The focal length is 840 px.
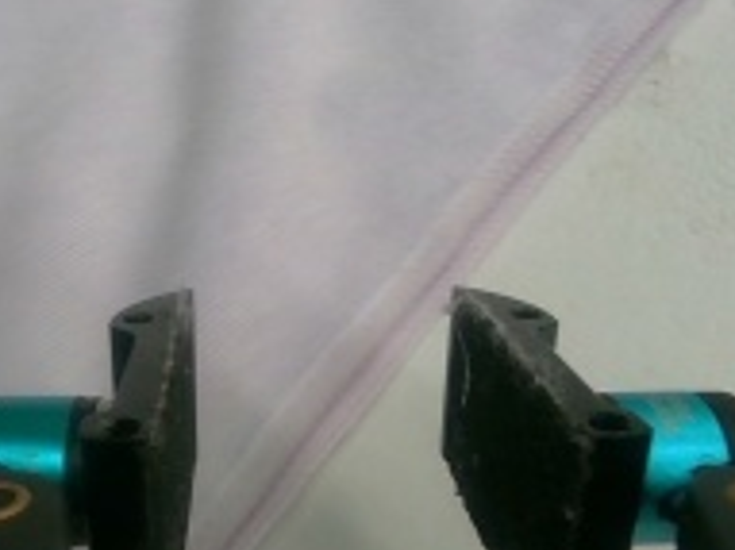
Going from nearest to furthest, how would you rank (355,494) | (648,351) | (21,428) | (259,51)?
(21,428) → (355,494) → (648,351) → (259,51)

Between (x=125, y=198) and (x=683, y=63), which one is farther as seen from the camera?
(x=683, y=63)

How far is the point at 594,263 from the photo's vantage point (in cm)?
16.8

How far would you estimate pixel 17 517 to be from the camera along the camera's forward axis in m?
0.061

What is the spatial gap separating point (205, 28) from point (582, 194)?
93 millimetres

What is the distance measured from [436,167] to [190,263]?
0.056 metres

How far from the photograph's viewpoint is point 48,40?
190 millimetres

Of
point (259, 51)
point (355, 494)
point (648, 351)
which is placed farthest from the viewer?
point (259, 51)

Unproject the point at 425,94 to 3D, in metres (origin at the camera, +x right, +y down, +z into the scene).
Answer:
(0.012, -0.040, 0.191)

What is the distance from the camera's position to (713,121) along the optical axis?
19.5 centimetres

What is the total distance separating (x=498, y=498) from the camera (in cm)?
9.0

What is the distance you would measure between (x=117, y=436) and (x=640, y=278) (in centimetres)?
12.2

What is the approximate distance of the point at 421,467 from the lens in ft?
0.457

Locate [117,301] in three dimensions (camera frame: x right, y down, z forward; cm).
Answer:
(-4.7, 0.5, 15.1)

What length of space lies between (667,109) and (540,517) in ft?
0.450

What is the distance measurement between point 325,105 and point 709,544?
137 mm

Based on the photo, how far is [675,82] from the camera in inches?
7.90

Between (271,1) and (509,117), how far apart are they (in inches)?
2.53

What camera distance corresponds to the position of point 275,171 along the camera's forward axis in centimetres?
17.4

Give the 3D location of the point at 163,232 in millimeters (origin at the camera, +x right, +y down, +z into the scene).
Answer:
(-40, -8, 161)

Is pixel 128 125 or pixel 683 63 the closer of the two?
pixel 128 125

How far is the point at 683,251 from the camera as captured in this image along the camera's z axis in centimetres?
17.2

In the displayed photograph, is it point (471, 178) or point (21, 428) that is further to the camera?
point (471, 178)
